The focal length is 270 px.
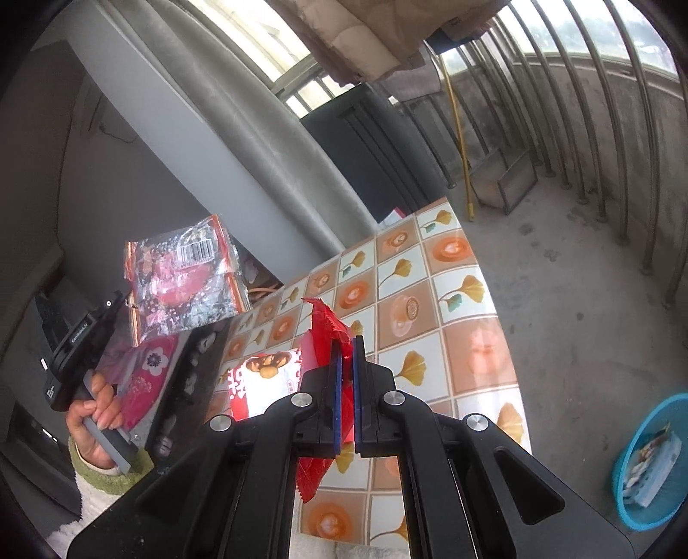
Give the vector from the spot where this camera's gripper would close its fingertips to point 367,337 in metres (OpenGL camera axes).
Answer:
(0.022, -0.046, -0.259)

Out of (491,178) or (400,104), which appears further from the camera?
(400,104)

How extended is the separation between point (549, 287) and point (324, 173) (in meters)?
0.850

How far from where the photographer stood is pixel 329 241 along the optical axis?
38.35 inches

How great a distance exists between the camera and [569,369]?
0.484 m

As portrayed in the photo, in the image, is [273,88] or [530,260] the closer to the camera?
[530,260]

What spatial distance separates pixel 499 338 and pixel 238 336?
658mm

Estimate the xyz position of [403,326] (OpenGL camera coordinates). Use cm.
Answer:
(7.1, -6.1, -35.8)

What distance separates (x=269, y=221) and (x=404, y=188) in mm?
544

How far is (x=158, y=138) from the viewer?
74.4cm

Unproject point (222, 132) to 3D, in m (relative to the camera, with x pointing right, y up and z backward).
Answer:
(-0.460, 0.532, -0.748)

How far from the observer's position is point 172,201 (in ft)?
5.123

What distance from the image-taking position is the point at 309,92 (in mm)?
1146

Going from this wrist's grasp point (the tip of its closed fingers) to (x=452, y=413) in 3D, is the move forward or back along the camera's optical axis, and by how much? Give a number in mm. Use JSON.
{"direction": "forward", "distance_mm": 101}

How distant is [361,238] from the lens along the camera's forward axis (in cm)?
98.6

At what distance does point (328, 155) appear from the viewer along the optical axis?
33.87 inches

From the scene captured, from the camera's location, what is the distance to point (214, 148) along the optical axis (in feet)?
2.617

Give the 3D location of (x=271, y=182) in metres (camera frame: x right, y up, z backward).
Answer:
(-0.279, 0.347, -0.853)

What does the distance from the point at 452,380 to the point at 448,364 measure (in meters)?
0.022

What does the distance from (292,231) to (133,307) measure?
0.823 meters

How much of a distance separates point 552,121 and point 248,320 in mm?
1338

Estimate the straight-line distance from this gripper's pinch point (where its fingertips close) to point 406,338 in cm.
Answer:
22.5

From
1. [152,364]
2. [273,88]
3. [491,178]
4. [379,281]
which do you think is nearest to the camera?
[379,281]

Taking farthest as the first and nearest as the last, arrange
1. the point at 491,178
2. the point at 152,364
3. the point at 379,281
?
the point at 152,364
the point at 491,178
the point at 379,281

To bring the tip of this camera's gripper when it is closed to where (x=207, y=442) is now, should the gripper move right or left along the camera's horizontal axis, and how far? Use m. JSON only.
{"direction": "left", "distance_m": 0.041}

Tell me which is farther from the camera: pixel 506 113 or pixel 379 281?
pixel 506 113

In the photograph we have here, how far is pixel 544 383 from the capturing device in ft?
1.682
